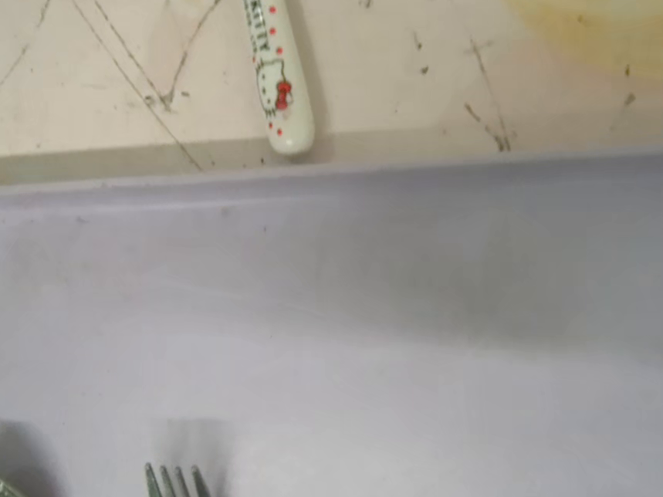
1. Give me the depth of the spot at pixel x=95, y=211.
I'd say 176 millimetres.
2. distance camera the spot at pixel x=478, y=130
I'd say 162 millimetres.
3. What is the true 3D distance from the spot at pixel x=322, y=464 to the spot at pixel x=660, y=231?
Best guess: 126 millimetres.
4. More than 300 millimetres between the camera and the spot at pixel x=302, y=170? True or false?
False.
